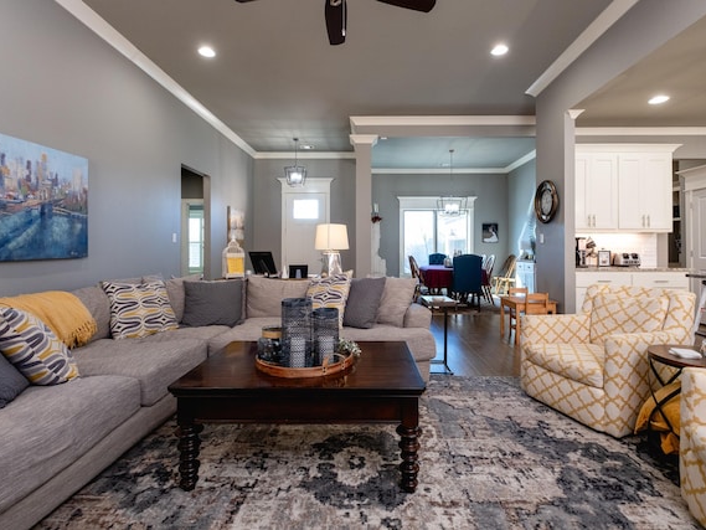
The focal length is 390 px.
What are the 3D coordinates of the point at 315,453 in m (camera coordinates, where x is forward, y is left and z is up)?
(2.06, 0.20, -1.00)

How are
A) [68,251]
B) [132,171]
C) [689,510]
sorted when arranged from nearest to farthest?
[689,510] < [68,251] < [132,171]

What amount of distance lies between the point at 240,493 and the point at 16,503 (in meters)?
0.79

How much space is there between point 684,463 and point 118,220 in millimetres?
4280

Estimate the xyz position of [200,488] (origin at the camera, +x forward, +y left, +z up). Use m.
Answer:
(1.76, 0.69, -1.01)

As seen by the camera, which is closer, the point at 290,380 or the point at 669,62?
the point at 290,380

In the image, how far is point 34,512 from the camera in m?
1.43

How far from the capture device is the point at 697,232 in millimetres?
6046

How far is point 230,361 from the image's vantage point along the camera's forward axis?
6.95ft

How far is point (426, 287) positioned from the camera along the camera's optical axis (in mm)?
8129

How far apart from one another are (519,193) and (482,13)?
5.86m

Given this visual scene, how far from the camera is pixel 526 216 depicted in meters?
8.13

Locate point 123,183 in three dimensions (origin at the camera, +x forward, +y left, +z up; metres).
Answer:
(3.68, 2.18, 0.78)

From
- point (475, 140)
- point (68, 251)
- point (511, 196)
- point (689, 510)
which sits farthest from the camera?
point (511, 196)

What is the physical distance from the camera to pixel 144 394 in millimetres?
2081

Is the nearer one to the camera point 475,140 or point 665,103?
point 665,103

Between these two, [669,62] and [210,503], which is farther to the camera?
[669,62]

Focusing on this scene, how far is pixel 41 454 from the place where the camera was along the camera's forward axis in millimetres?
1396

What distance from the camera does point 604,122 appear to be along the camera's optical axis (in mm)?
4971

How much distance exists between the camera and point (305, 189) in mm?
7848

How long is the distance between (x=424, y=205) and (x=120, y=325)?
24.7ft

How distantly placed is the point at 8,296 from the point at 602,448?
147 inches

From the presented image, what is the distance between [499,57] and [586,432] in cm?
346
